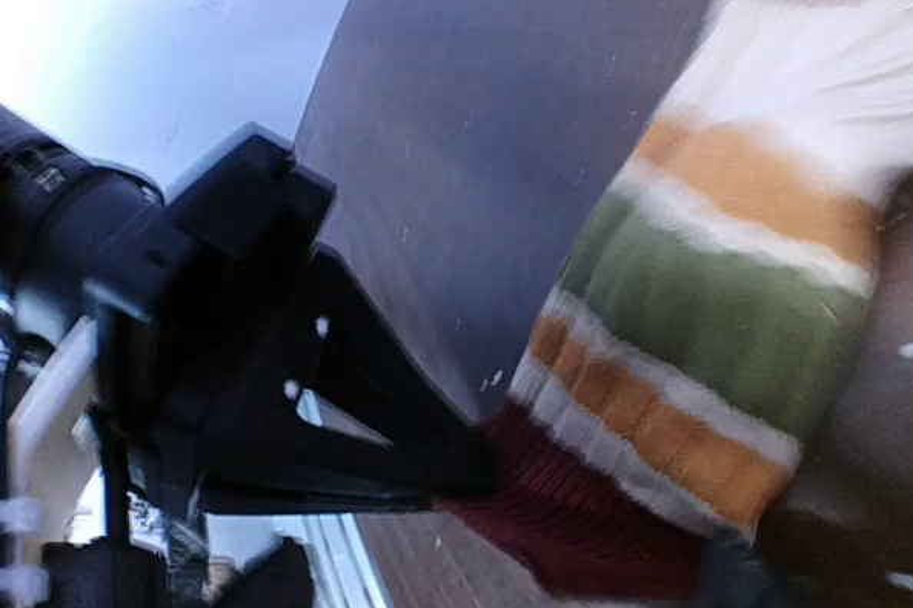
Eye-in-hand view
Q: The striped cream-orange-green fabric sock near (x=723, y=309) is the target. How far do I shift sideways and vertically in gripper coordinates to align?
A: 4.3cm to the right and 4.4cm up.
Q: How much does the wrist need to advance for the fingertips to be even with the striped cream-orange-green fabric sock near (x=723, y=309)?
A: 2.7cm.
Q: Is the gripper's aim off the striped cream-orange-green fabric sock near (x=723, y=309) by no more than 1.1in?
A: No.
